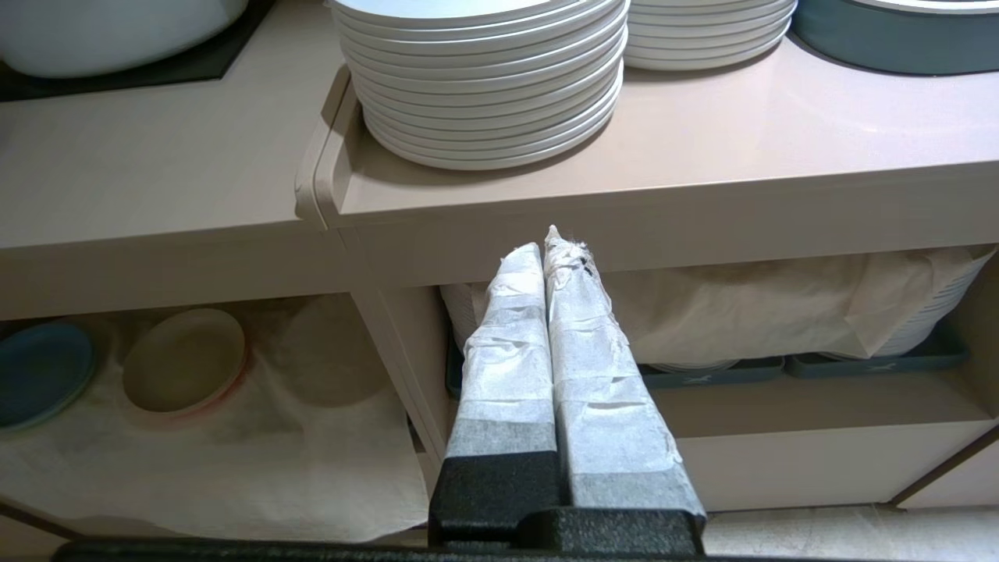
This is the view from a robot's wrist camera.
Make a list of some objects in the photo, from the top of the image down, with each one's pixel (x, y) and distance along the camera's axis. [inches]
1. white plate: [513, 26]; 12.6 in
2. white plate: [673, 31]; 17.6 in
3. dark green round container: [859, 33]; 17.4 in
4. white plate: [467, 46]; 12.7 in
5. white plate: [598, 50]; 14.4 in
6. white plate: [559, 55]; 13.5 in
7. white plate: [450, 62]; 13.1 in
8. white plate: [530, 94]; 14.0 in
9. white plate: [498, 116]; 14.3 in
10. white plate: [506, 126]; 14.6 in
11. white plate: [565, 129]; 15.5 in
12. white bowl: [189, 361]; 32.6 in
13. blue plate: [44, 368]; 33.2 in

